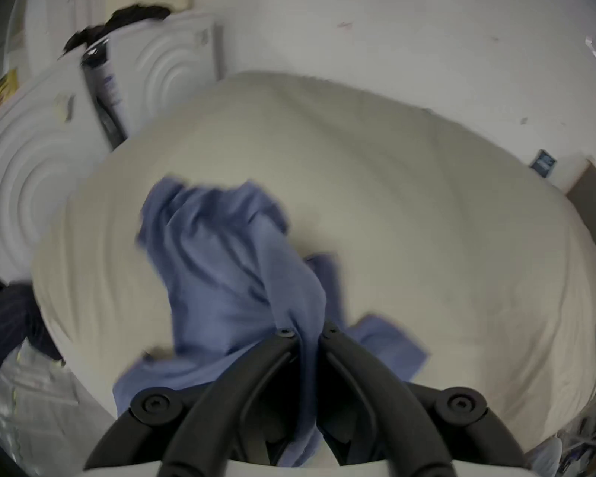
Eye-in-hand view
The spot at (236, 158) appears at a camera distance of 17 inches.
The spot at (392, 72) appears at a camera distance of 26 inches.
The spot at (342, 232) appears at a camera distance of 13 inches.
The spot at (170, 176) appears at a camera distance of 15 inches.
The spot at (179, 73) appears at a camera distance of 25 inches.
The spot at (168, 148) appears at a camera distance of 18 inches.
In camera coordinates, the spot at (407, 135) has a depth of 23 inches.
